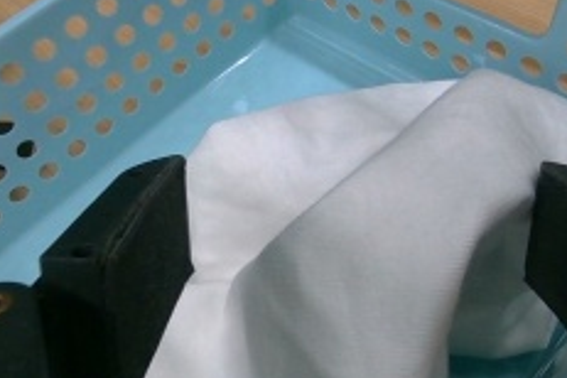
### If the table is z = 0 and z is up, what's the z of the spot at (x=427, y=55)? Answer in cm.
Its height is 2.0 centimeters.

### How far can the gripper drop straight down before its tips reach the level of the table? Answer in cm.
The drop is 9.7 centimeters.

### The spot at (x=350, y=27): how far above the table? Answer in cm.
Its height is 1.5 centimeters.

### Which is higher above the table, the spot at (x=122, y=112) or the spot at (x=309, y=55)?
The spot at (x=122, y=112) is higher.

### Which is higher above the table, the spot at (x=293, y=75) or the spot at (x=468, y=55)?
It's the spot at (x=468, y=55).

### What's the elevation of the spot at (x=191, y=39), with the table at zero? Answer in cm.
It's 3.2 centimeters up.

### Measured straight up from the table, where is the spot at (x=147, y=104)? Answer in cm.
It's 1.9 centimeters up.

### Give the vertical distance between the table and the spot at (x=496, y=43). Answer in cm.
It's 4.1 centimeters up.

